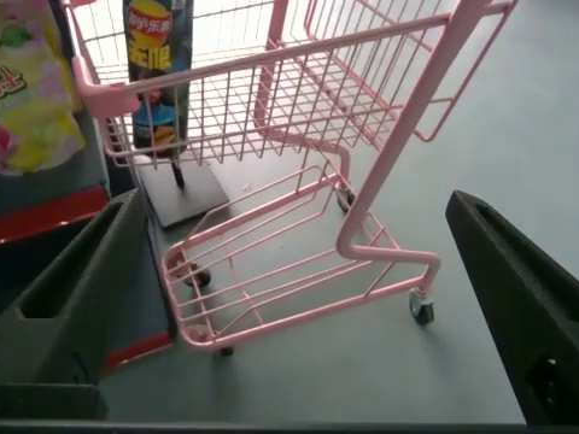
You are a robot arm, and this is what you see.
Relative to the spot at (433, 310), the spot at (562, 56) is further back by 0.940 m.
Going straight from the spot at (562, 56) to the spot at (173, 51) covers 2.346 m.
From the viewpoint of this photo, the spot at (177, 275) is 1.012 m away.
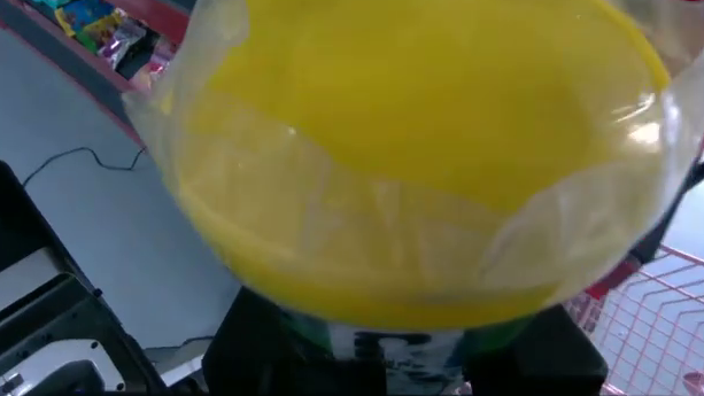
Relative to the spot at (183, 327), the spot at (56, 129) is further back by 0.364 m.
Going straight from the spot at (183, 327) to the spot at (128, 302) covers 0.231 m.
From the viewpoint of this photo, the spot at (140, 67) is 1.047 m away.
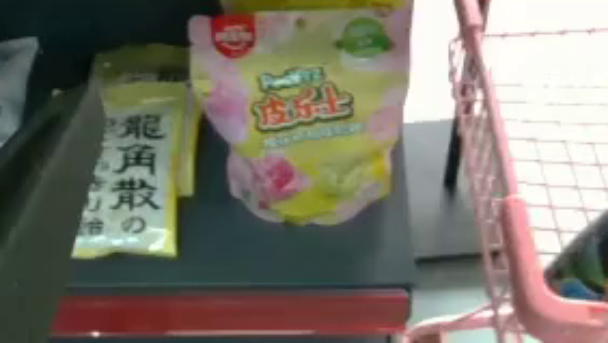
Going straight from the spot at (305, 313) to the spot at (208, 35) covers 0.254 m.
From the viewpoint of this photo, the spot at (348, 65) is 0.548 m away.
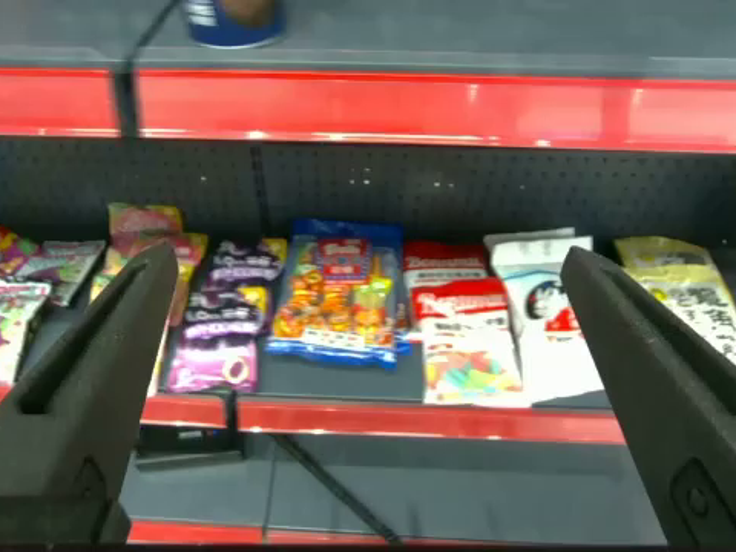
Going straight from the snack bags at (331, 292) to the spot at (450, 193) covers 0.225 m.
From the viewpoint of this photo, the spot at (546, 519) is 0.891 m away.
